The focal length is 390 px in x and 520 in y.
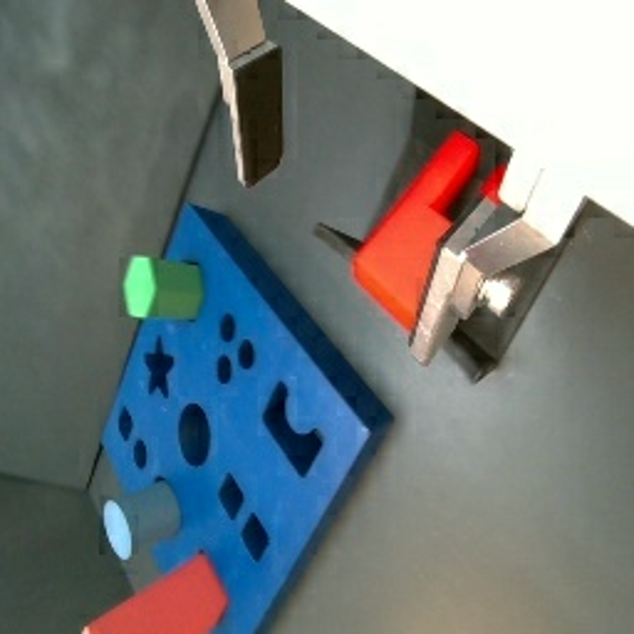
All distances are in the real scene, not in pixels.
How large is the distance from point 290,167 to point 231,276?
0.314 ft

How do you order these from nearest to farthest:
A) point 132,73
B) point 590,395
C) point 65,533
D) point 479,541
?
1. point 590,395
2. point 479,541
3. point 132,73
4. point 65,533

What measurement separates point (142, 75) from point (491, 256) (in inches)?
15.26

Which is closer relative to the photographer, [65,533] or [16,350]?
[16,350]

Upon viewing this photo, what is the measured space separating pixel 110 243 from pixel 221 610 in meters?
0.305

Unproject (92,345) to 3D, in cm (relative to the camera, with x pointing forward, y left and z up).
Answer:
(46.0, 25.8, -2.3)

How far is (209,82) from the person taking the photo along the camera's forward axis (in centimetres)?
39.1

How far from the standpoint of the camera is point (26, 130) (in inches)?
14.83

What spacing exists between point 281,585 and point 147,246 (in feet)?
0.993

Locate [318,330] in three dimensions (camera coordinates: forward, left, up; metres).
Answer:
(0.331, -0.007, -0.007)

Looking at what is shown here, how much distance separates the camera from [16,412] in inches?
18.45

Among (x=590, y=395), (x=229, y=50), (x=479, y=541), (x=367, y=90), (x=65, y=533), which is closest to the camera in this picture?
(x=229, y=50)

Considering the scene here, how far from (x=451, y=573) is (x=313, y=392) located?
5.45 inches

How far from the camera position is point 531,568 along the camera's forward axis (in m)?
0.249

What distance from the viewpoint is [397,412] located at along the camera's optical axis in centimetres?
29.8

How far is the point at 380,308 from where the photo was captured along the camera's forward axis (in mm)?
307

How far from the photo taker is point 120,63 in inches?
14.64

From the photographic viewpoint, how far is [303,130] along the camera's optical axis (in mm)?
348

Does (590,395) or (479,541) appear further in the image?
(479,541)

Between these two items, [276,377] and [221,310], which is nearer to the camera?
[276,377]

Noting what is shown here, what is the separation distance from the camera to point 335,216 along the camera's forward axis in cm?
32.9

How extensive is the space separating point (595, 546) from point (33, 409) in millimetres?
565

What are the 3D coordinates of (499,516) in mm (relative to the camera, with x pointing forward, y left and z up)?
(259, -128, -100)
